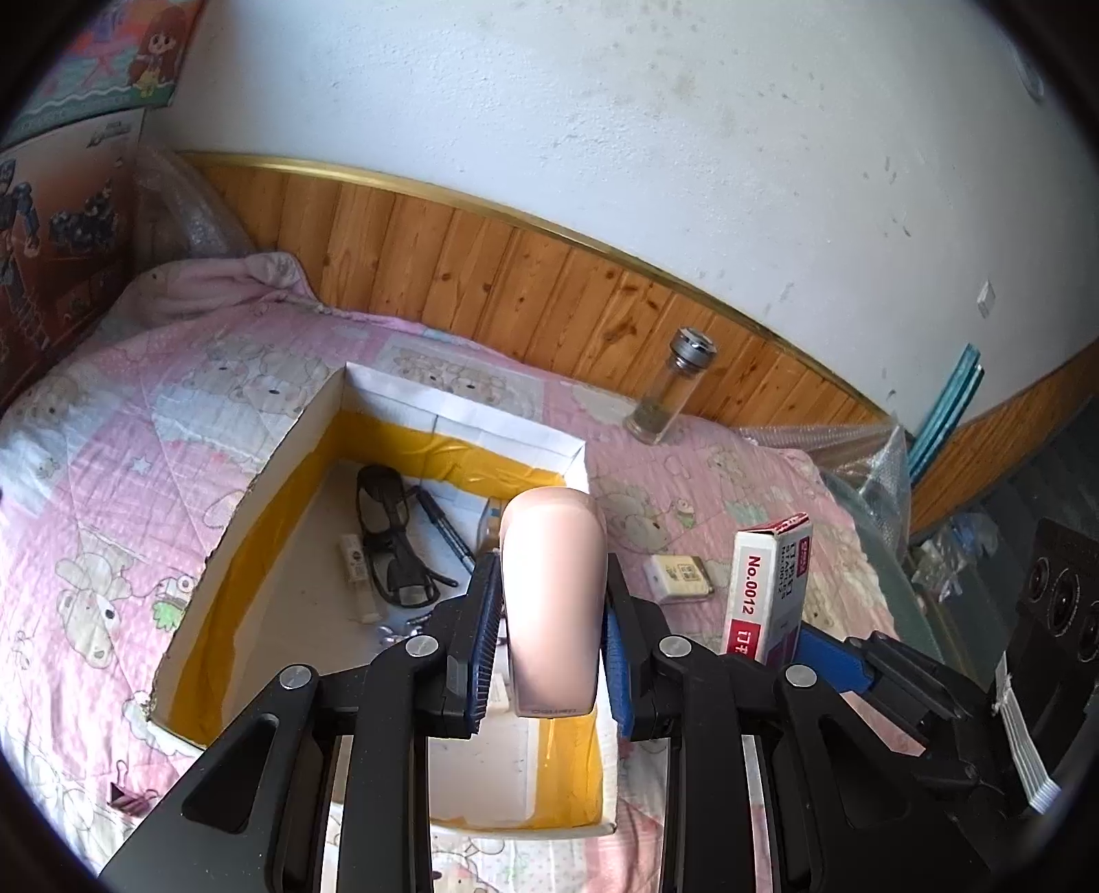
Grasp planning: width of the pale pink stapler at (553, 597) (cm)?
It's about 2.3 cm across.
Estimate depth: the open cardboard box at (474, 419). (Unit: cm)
35.3 cm or so.
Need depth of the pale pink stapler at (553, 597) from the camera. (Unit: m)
The camera is 0.088 m from the pale pink stapler at (553, 597).
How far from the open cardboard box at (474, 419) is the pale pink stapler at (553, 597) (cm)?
Estimated: 27.8 cm.
